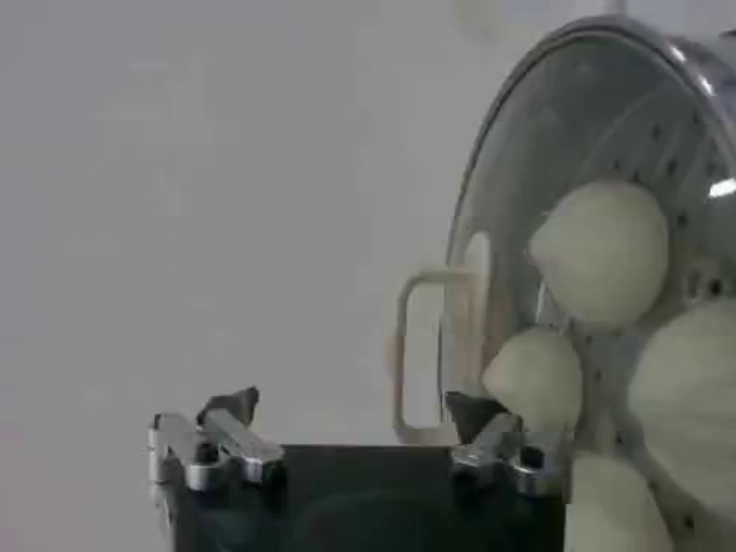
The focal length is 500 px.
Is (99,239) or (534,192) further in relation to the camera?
(99,239)

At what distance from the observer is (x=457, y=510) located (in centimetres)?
12.0

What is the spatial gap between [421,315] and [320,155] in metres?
0.22

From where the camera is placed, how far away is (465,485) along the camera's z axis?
13.1 cm

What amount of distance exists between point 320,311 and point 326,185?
0.485 ft

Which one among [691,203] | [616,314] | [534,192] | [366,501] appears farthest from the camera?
[534,192]

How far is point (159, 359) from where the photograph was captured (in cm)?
55.9

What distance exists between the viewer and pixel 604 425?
309 millimetres

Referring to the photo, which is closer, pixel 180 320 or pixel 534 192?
pixel 534 192

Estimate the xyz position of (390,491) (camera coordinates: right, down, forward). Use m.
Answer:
(0.006, 0.055, 0.126)

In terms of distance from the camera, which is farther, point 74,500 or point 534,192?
point 74,500

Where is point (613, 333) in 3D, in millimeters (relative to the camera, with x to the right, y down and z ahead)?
(147, 35, 305)

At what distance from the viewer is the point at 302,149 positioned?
1.918 feet

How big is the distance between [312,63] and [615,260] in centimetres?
45.1

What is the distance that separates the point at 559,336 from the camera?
1.150ft

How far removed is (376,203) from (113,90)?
13.72 inches

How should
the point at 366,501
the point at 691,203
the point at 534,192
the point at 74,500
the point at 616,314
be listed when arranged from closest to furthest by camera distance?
the point at 366,501
the point at 691,203
the point at 616,314
the point at 534,192
the point at 74,500

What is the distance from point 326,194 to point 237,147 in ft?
0.39

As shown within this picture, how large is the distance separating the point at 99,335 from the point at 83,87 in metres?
0.30

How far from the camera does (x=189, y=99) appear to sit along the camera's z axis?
1.916 ft

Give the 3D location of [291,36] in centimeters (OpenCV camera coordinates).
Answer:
(-9.3, -28.9, 59.5)

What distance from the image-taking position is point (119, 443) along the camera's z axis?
1.806ft

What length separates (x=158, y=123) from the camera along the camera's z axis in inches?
22.84
